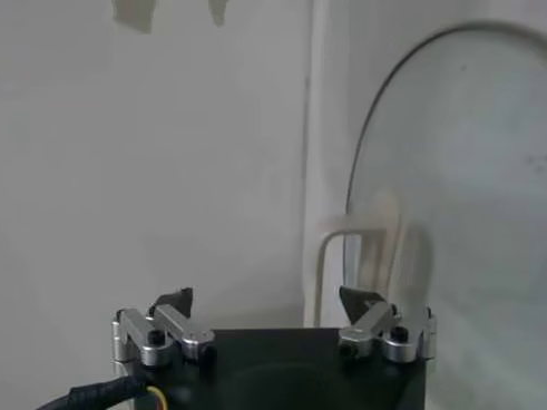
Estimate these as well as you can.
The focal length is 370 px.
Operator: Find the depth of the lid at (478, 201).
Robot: 21.3 centimetres.
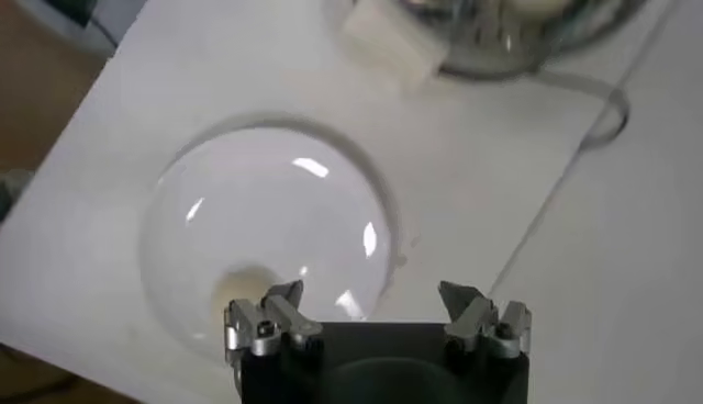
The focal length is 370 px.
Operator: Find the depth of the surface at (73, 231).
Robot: 43.2 centimetres.
